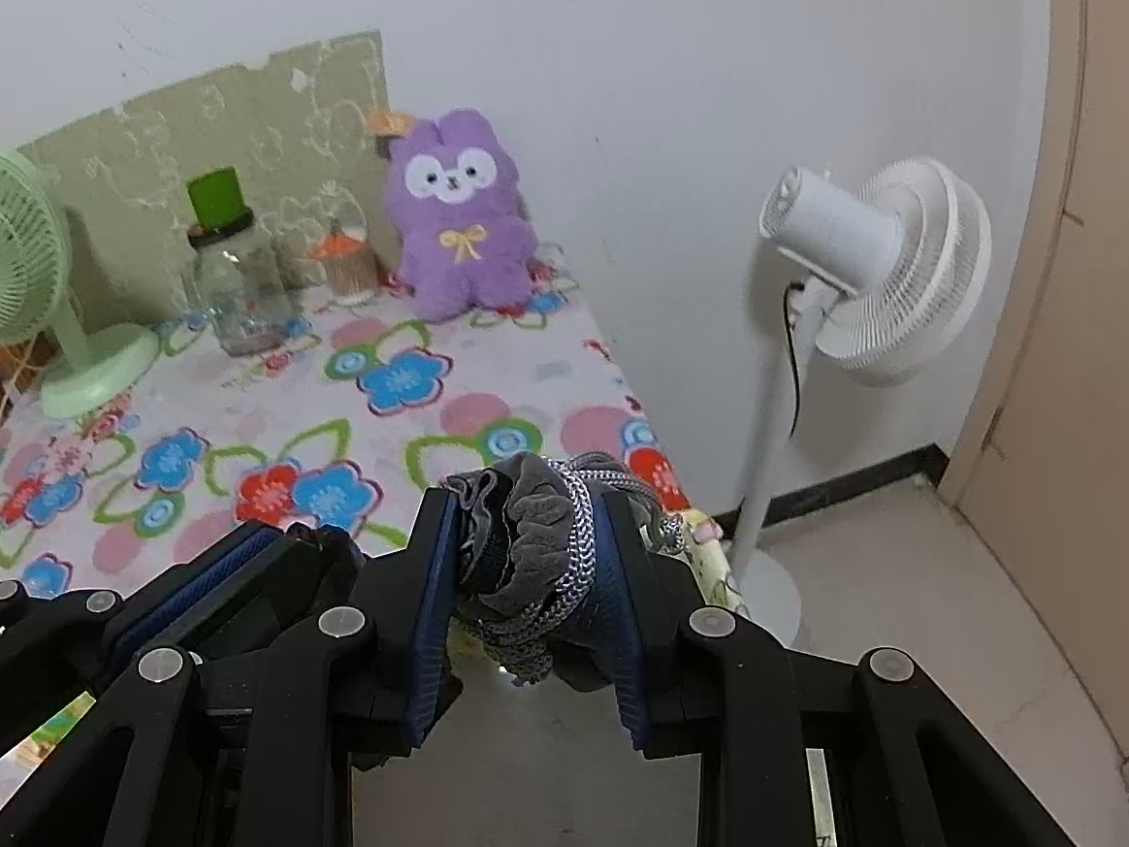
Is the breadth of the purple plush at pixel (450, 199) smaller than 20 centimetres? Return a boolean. True
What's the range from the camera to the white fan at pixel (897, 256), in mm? 564 millimetres
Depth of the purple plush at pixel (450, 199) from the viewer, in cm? 55.7 centimetres
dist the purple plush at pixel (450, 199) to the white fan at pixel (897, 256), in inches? 19.2 inches
